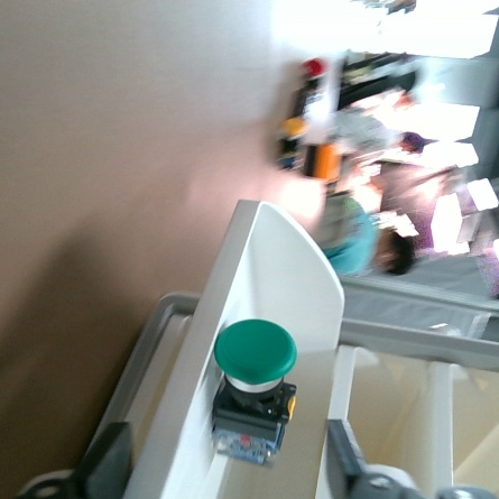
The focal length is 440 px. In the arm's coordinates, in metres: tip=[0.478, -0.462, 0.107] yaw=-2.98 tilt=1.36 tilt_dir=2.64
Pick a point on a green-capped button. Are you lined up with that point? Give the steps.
Green-capped button: at (256, 352)
Where the gripper would land if lowered vertically: (197, 430)
Gap right in the picture: about 0.026 m
Gap up in the picture: about 0.021 m
Picture right, in the arm's axes = (cos(yaw), sin(yaw)) = (cos(-2.98), sin(-2.98)) = (-0.987, -0.161)
Picture up, in the arm's axes = (-sin(yaw), cos(yaw)) = (0.161, -0.987)
Move = gap right * picture right + gap up * picture up = 0.026 * (-0.987, -0.161) + 0.021 * (0.161, -0.987) = (-0.022, -0.025) m
Target = tip + move = (0.478, -0.462) + (-0.022, -0.025) = (0.456, -0.487) m
Distance to move = sqrt((-0.022)^2 + (-0.025)^2) = 0.033 m
Lined up (within 0.02 m)? 0.033 >= 0.02, so no
